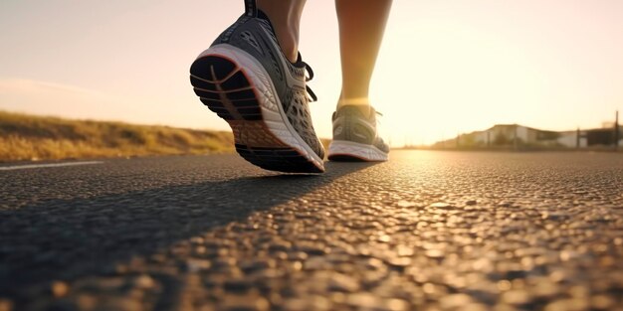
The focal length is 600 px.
<question>Give the depth of the white midsole at [266, 99] relative to the camera. Answer in a sentence.</question>
<answer>The distance between the lens and the white midsole at [266, 99] is 82 cm.</answer>
<question>what depth is the gray shoe upper at [277, 72] at
Answer in a sentence.</question>
<answer>The distance from the camera to the gray shoe upper at [277, 72] is 89 cm.</answer>
<question>Judging by depth only, is the shoe outsole at [251, 110] nearer to the viewer than the running shoe at [356, 136]?</question>
<answer>yes</answer>
<question>Distance, the running shoe at [356, 136] to the gray shoe upper at [277, 72]? Answer in a sentence.</question>
<answer>The distance from the running shoe at [356, 136] to the gray shoe upper at [277, 72] is 49 cm.</answer>
<question>Determine whether the point at [348, 102] is located at a distance greater than 90 cm from the camera.</question>
<answer>yes</answer>
<question>So how far away from us is the point at [357, 135] in this picture? Answer in a sentence.</question>
<answer>The camera sees the point at [357, 135] at a depth of 135 cm.</answer>
